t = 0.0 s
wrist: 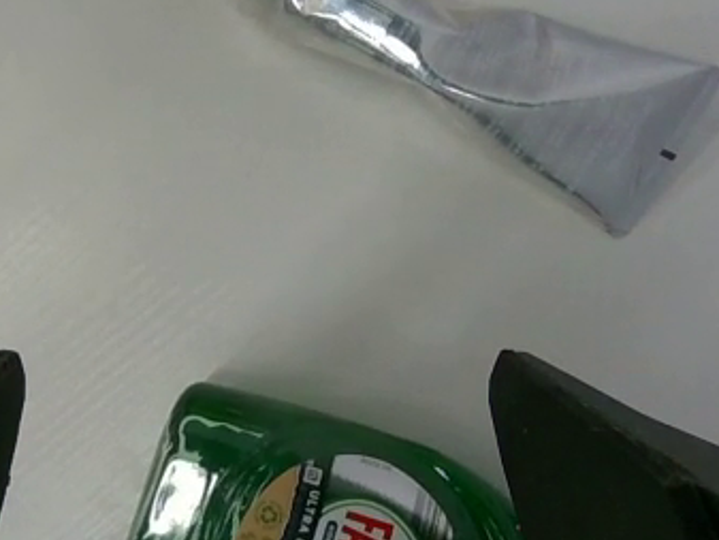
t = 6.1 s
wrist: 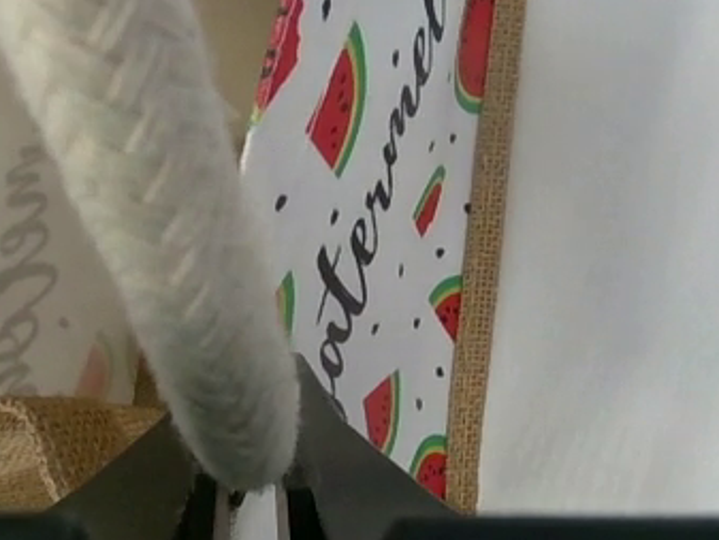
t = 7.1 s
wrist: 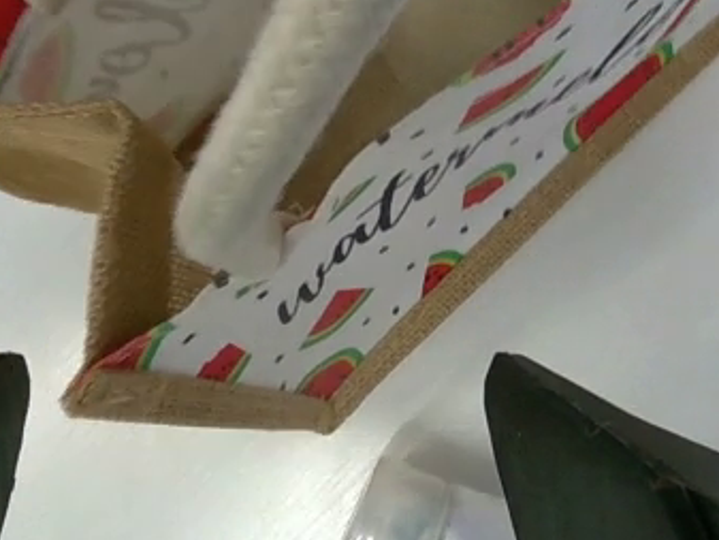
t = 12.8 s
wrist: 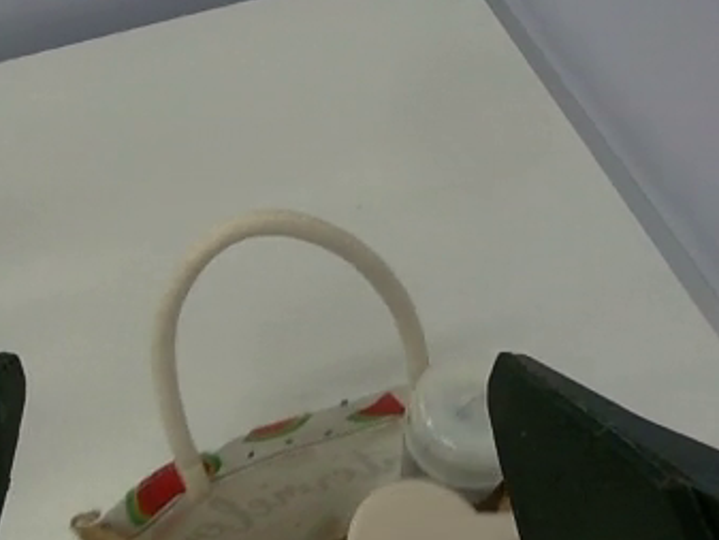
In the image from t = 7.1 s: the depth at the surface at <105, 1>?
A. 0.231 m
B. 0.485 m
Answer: A
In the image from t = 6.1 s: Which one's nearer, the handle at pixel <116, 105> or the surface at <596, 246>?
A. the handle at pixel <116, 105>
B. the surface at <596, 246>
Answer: A
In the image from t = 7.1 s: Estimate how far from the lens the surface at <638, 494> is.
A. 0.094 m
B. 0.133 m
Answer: A
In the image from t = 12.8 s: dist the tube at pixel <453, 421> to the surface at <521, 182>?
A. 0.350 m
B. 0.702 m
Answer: A
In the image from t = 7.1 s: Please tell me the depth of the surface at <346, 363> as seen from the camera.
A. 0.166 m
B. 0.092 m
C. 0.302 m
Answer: C
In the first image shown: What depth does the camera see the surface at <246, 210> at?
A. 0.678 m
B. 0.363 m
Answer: B
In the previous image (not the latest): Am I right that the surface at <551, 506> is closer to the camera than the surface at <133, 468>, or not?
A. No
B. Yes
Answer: B
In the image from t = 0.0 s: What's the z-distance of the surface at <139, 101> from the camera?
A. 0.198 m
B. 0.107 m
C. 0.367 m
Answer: C
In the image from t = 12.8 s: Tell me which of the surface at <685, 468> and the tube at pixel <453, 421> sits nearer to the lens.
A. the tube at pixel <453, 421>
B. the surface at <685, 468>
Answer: B
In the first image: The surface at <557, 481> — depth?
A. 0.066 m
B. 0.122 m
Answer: B
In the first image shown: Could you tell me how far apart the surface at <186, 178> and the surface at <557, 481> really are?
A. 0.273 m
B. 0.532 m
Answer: A
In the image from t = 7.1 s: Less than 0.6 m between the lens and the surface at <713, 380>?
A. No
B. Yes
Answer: B
